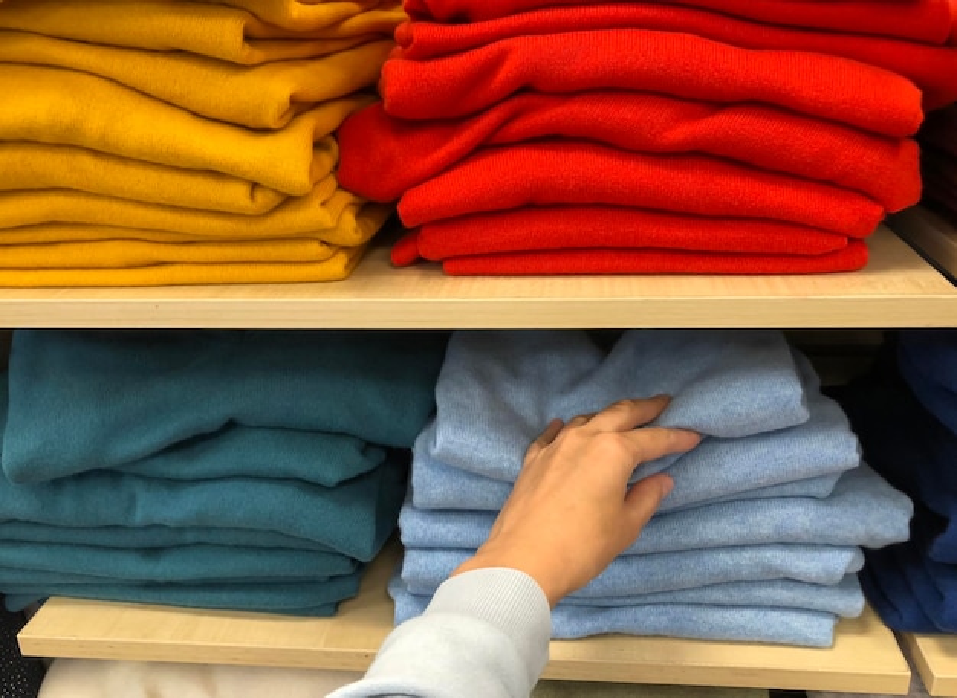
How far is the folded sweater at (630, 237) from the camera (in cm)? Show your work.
Opposite edges: (413, 242), (846, 237)
Actual size ~ 26.9 cm
Size in the image = sqrt((846 - 413)**2 + (242 - 237)**2) = 433 px
Focal length ~ 820 px
Depth = focal length * actual size / size in the image = 820 * 26.9 / 433 = 50.9 cm
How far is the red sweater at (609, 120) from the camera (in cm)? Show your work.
Opposite edges: (339, 145), (920, 149)
Actual size ~ 34.2 cm
Size in the image = sqrt((920 - 339)**2 + (149 - 145)**2) = 581 px
Depth = focal length * actual size / size in the image = 820 * 34.2 / 581 = 48.3 cm
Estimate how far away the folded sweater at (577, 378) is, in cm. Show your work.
Opposite edges: (435, 407), (805, 402)
Actual size ~ 27.0 cm
Size in the image = sqrt((805 - 435)**2 + (407 - 402)**2) = 370 px
Depth = focal length * actual size / size in the image = 820 * 27.0 / 370 = 59.8 cm
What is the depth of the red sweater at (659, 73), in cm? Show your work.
Opposite edges: (381, 69), (919, 90)
Actual size ~ 30.6 cm
Size in the image = sqrt((919 - 381)**2 + (90 - 69)**2) = 538 px
Depth = focal length * actual size / size in the image = 820 * 30.6 / 538 = 46.6 cm
